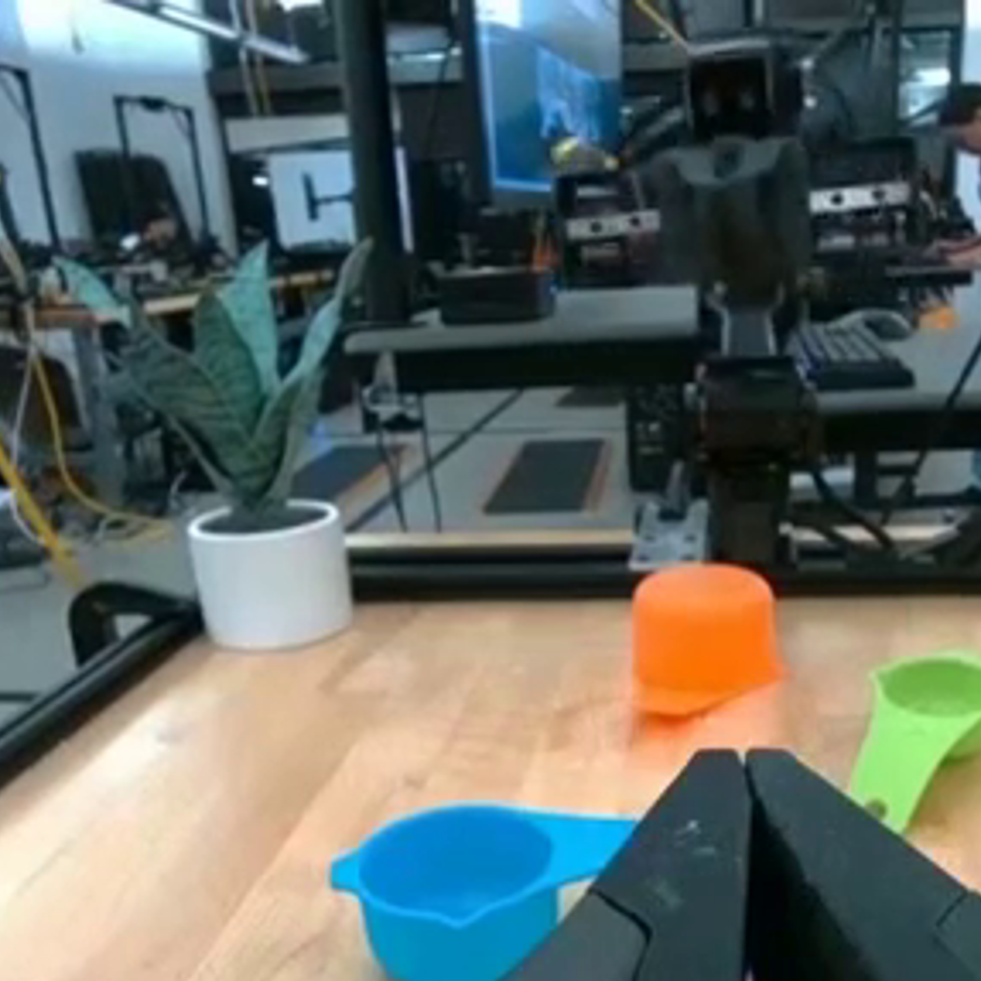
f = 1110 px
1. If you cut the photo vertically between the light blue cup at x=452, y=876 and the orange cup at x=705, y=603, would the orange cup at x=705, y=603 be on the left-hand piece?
no
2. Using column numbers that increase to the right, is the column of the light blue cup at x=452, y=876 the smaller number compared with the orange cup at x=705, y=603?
yes
